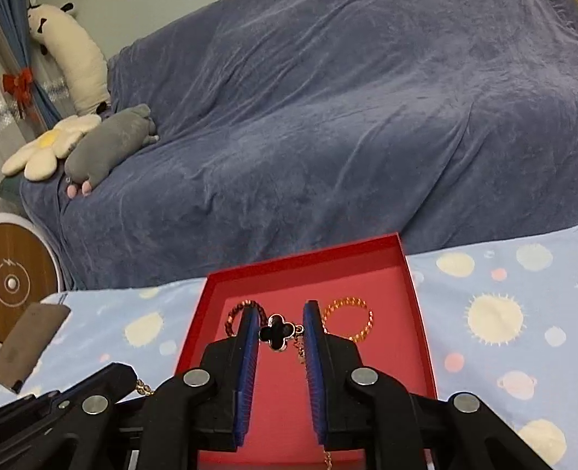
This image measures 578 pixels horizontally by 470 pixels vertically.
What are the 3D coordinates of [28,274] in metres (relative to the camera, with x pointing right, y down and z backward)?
(-0.978, 0.159, -0.983)

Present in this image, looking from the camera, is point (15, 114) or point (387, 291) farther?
point (15, 114)

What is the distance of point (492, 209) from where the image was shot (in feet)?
2.353

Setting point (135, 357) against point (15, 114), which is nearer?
point (135, 357)

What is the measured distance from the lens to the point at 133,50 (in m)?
1.344

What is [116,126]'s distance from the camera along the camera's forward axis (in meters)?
1.162

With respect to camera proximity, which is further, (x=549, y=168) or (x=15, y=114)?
(x=15, y=114)

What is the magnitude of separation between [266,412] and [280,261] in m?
0.177

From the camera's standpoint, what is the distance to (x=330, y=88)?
1015mm

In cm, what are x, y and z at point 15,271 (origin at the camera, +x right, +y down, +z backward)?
(-100.2, 14.2, -93.2)

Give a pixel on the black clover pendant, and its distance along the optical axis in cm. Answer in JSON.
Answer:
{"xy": [279, 334], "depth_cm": 12.7}

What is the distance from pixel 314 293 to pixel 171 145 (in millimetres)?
948

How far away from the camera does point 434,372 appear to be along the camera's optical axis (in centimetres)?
27.2

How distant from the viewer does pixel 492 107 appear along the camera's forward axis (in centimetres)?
67.2

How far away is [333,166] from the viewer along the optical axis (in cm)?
79.3

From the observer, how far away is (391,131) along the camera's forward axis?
745mm

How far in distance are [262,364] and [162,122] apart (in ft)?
4.263

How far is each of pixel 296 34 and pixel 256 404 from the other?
1147mm
